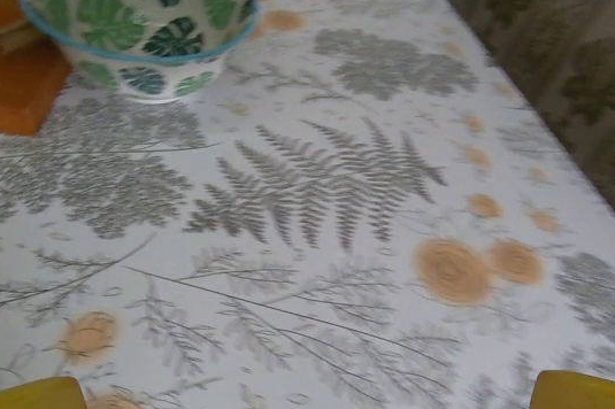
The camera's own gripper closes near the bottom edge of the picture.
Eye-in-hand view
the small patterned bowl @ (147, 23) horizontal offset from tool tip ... left: 100 mm
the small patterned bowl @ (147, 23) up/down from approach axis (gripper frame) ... up: 69 mm
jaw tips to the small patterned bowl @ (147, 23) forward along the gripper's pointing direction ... 248 mm
